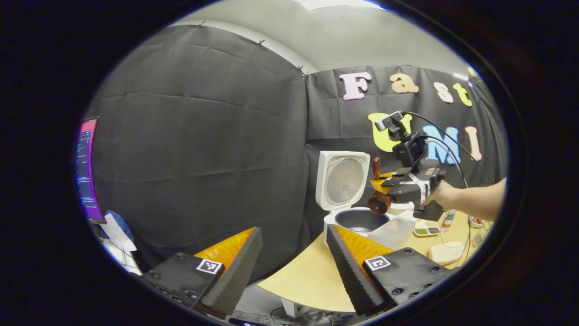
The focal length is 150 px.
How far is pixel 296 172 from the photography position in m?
1.119

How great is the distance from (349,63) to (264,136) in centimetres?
284.5

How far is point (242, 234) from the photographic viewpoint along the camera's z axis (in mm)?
122

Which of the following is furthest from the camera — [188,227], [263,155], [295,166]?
[295,166]

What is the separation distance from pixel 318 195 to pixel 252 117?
62.9cm

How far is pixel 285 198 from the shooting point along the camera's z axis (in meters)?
1.034

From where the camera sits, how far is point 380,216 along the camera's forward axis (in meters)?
0.497

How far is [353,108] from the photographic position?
1010mm

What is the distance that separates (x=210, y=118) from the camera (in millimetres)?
602

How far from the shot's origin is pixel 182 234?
1.602ft

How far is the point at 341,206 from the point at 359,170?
0.637 feet

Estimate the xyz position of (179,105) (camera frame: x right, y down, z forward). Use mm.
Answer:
(-516, -316, 459)

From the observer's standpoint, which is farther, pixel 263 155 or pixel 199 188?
pixel 263 155

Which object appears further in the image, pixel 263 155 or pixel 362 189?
pixel 263 155

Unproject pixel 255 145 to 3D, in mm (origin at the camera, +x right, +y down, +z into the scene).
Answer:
(-212, -139, 842)

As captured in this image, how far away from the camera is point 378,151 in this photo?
907 mm

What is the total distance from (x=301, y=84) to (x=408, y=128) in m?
1.043

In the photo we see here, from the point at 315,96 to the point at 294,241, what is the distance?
1517mm

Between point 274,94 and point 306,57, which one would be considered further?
point 306,57

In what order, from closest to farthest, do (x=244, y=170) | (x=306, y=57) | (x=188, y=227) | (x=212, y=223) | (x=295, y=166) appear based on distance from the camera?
1. (x=188, y=227)
2. (x=212, y=223)
3. (x=244, y=170)
4. (x=295, y=166)
5. (x=306, y=57)

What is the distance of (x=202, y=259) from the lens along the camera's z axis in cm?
6.6

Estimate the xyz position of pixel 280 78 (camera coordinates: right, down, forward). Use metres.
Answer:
(-0.085, -0.810, 0.976)

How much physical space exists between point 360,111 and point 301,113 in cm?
49.9
